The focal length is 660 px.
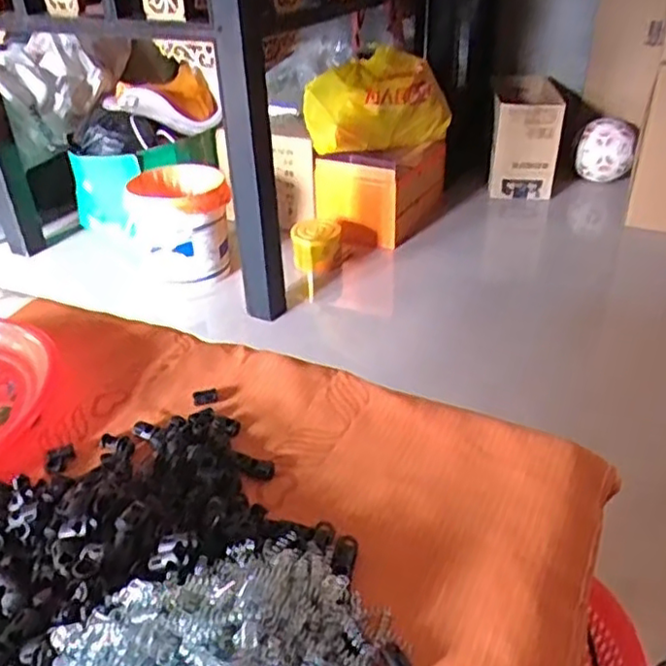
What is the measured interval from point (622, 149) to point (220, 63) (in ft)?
5.773

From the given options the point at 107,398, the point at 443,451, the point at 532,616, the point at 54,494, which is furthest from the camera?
the point at 107,398

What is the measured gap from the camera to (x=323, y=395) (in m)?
0.539

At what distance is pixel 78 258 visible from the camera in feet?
6.472

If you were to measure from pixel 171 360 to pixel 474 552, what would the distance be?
31.7 centimetres

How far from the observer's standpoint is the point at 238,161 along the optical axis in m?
1.402

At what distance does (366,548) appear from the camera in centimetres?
40.8

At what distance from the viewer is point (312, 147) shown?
6.028ft

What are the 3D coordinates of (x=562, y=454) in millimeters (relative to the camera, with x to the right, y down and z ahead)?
(165, 88, 473)

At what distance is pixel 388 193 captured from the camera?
184.5 centimetres

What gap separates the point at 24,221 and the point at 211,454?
5.587 feet

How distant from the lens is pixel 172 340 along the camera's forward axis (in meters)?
0.621

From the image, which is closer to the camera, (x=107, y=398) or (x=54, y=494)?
(x=54, y=494)

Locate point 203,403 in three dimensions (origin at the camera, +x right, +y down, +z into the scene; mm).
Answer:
(-105, 57, 536)

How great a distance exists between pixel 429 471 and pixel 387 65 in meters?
1.538

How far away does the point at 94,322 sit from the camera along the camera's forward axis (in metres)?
0.649

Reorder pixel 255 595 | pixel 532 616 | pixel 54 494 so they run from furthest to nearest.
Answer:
pixel 54 494 → pixel 532 616 → pixel 255 595

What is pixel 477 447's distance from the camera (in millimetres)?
490

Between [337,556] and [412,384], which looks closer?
[337,556]

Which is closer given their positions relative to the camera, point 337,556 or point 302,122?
point 337,556

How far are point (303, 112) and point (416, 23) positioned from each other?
388 millimetres

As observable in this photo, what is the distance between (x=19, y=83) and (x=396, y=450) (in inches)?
72.01

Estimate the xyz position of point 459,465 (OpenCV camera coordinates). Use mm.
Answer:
(92, 96, 476)
